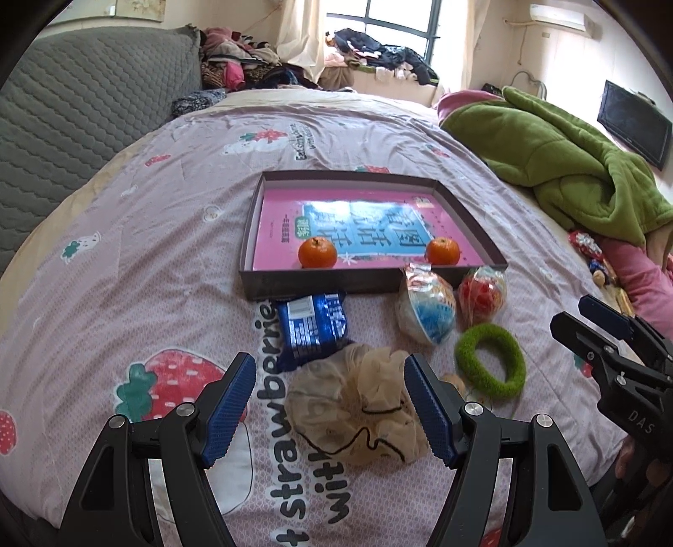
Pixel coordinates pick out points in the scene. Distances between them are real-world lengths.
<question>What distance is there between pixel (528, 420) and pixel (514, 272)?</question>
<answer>roughly 211 mm</answer>
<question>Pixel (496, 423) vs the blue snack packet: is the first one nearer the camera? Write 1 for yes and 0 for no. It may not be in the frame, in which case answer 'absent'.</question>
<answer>1</answer>
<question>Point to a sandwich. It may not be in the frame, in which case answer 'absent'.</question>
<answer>absent</answer>
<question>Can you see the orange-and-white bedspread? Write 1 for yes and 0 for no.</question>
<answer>0</answer>
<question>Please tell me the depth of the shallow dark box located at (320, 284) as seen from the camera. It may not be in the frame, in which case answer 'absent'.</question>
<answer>About 239 mm.</answer>
